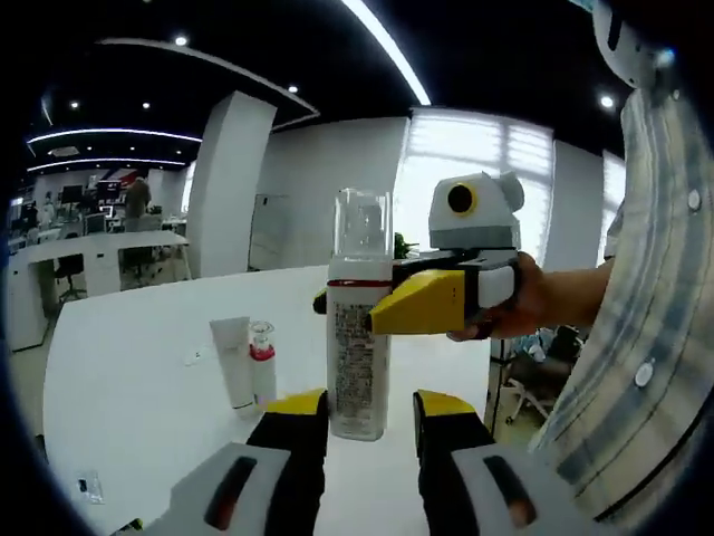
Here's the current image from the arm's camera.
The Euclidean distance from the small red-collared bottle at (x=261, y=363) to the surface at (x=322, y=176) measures 2948mm.
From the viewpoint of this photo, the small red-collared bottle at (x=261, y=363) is 309mm away.
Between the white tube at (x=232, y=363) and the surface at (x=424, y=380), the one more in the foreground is the white tube at (x=232, y=363).
